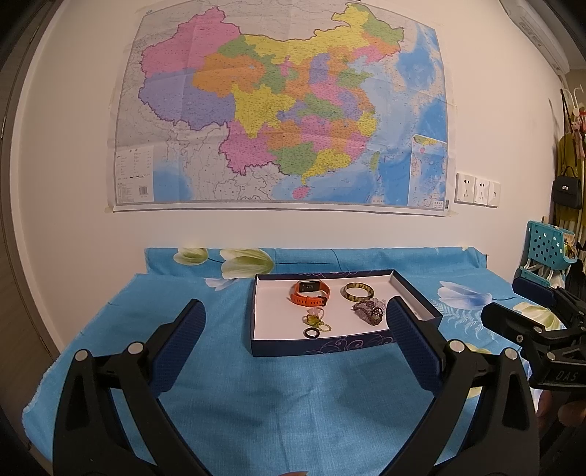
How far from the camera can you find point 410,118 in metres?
0.458

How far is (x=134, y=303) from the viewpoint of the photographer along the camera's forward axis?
0.325m

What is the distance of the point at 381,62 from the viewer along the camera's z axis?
1.348 ft

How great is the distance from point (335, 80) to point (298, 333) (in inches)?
20.51

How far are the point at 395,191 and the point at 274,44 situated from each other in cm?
46.7

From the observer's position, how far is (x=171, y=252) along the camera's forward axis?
1.604 feet

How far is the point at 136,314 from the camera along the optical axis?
0.977ft

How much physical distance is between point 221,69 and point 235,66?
0.034 meters

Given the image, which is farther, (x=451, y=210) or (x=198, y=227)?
(x=451, y=210)

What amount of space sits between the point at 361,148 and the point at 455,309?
0.404m

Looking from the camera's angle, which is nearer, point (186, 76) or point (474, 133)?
point (186, 76)

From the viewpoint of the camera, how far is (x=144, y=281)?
0.404m

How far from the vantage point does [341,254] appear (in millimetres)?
524

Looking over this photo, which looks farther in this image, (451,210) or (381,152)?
(451,210)

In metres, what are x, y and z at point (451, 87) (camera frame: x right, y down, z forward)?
(0.463, -0.439, 0.431)

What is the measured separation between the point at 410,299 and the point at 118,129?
0.793 m

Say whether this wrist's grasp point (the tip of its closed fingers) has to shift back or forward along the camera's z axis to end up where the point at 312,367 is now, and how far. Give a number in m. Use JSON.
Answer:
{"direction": "forward", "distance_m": 0.119}

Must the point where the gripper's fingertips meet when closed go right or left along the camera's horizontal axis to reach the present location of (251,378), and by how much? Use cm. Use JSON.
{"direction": "left", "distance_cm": 5.1}

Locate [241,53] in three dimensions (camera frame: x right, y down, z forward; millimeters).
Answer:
(-125, -424, 384)

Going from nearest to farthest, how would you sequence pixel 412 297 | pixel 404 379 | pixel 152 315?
pixel 404 379 < pixel 152 315 < pixel 412 297

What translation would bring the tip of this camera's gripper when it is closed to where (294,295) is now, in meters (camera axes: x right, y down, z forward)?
(-0.001, 0.069, 0.254)

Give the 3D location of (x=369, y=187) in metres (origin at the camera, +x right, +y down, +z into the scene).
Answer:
(0.176, -0.114, 0.503)

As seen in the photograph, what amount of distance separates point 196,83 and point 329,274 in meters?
0.528

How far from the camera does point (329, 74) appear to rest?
16.39 inches

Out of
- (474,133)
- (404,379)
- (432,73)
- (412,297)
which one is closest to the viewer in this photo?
(404,379)

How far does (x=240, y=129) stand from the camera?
17.45 inches

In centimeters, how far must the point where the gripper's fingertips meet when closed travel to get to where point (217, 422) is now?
17.5
